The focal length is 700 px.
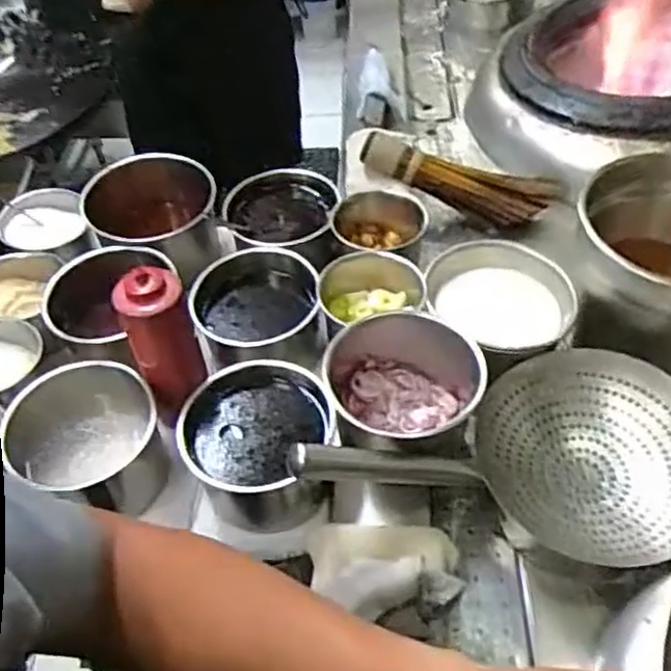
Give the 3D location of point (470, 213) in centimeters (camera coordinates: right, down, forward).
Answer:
(20.9, -18.9, 109.2)

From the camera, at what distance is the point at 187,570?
0.408 meters

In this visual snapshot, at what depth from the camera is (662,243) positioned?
3.001 ft

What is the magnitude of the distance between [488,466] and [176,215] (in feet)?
1.980

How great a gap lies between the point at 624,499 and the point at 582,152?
59.1 centimetres

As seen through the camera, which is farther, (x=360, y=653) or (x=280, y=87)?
(x=280, y=87)

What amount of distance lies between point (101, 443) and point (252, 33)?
1.257 metres

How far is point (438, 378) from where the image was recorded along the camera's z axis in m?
0.811

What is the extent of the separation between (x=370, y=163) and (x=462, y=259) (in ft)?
0.938

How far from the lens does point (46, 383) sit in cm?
78.1

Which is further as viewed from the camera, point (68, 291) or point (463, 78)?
point (463, 78)

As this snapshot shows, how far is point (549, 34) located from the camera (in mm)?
1312

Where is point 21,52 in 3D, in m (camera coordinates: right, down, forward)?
(-0.603, -0.543, 1.353)

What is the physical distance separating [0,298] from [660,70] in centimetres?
116.2

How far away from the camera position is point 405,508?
75.9 cm

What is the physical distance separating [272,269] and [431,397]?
26.9cm

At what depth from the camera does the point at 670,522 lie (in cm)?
70.5

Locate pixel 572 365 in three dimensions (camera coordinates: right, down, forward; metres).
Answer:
(0.270, 0.034, 0.803)

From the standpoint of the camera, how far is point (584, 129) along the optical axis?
42.84 inches

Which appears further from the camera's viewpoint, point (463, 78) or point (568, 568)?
point (463, 78)

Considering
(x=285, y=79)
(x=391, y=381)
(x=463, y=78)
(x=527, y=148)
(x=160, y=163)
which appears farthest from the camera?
(x=285, y=79)

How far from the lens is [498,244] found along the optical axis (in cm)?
88.5

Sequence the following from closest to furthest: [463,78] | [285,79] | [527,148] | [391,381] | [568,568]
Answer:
[568,568] < [391,381] < [527,148] < [463,78] < [285,79]
